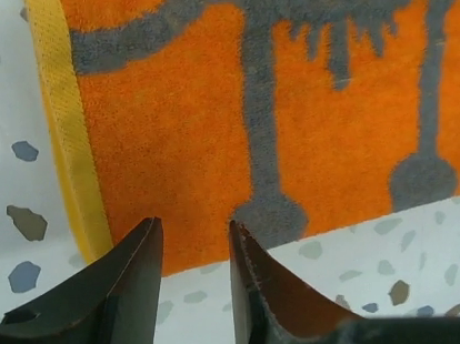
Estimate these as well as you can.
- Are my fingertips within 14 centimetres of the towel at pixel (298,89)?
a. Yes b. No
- a. Yes
